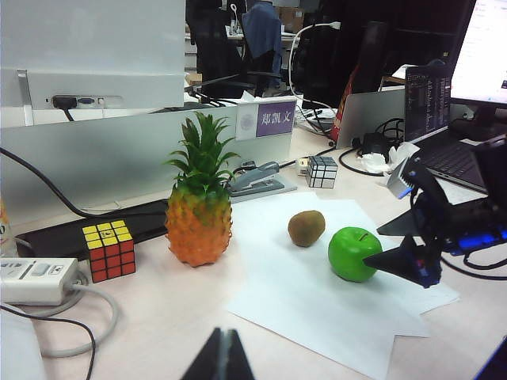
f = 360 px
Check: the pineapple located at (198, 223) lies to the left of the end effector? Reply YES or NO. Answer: YES
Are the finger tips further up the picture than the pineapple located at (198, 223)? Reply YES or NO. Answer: NO.
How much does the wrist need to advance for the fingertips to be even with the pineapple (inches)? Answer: Counting only the direction the gripper points, the pineapple is ahead of the jaw tips by 13.9 inches.
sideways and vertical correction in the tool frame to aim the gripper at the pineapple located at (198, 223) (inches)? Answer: The sideways and vertical offset from the gripper's axis to the pineapple located at (198, 223) is 3.2 inches to the left and 8.1 inches down.
